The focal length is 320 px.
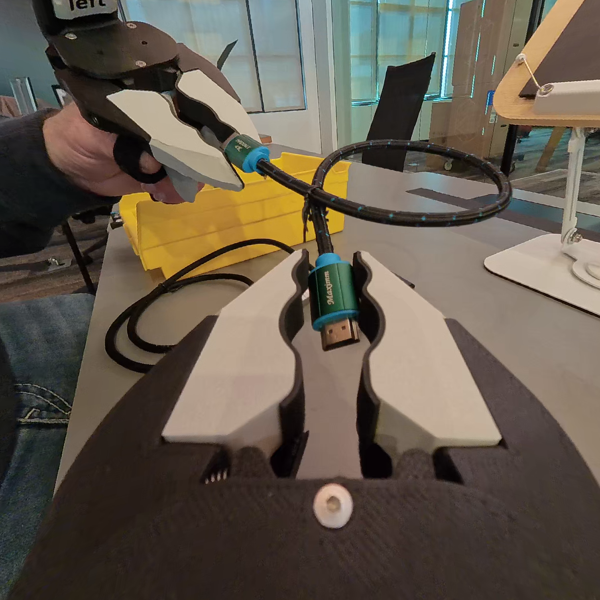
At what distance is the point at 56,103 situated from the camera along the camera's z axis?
2810 millimetres

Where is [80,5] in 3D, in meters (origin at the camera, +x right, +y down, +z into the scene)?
(-0.134, -0.184, 0.206)

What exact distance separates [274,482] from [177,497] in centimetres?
1.5

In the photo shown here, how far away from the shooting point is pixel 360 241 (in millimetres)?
465

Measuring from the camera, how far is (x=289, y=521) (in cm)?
5.0

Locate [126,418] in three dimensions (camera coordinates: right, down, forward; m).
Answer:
(-0.035, 0.024, 0.071)

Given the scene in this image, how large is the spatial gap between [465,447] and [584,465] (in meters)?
0.021

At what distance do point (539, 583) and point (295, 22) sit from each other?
5951mm

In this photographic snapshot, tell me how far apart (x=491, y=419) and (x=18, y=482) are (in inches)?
11.62

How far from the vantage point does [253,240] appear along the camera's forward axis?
397 mm

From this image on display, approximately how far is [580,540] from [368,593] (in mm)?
35

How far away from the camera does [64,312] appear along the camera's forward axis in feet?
1.296

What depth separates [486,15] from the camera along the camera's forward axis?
2.802 m

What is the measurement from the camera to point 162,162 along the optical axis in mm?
203

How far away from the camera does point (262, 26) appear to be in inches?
169.91

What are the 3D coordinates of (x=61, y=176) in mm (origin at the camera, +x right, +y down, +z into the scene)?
(-187, -100, 274)

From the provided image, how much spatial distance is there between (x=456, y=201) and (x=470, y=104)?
3.655m

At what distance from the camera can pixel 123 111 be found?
0.644 ft
